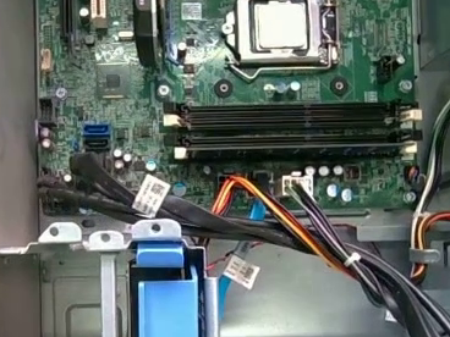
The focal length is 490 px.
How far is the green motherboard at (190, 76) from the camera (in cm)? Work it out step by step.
Physical size ≈ 24.3 cm
Edge pixels: (39, 76), (415, 76)
Apparent size = 415 − 39 = 376 px
Distance from the camera = focal length × physical size / apparent size = 490 × 24.3 / 376 = 31.7 cm
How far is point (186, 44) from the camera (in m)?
0.312
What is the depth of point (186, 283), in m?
0.172
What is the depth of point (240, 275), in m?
0.273
